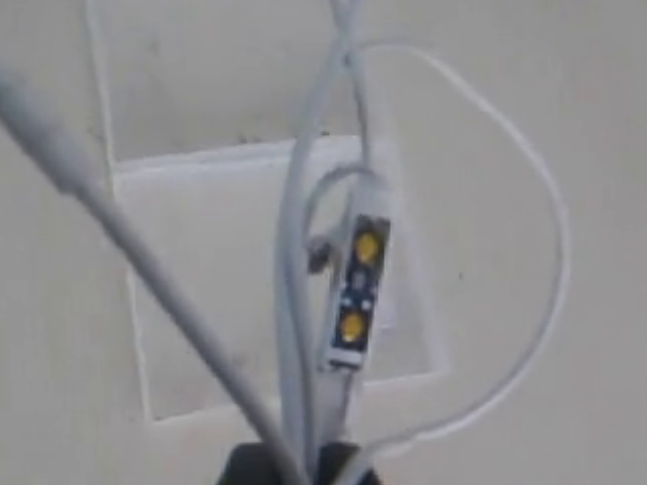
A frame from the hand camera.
- I need to know which is nearer the camera, the spot at pixel (x=421, y=267) or the spot at pixel (x=645, y=39). Tell me briefly.
- The spot at pixel (x=421, y=267), by the look of it.
- how far is it the spot at pixel (x=421, y=267) to the spot at pixel (x=154, y=102)
Tell me briefly.
- Looks like 0.123 m.
- What's the camera's distance to the spot at pixel (x=106, y=95)? Answer in a sentence.
- That's 0.388 m.
- Say how far the spot at pixel (x=611, y=294) is from the spot at pixel (x=106, y=95). Answer in a sentence.
- My estimate is 0.213 m.
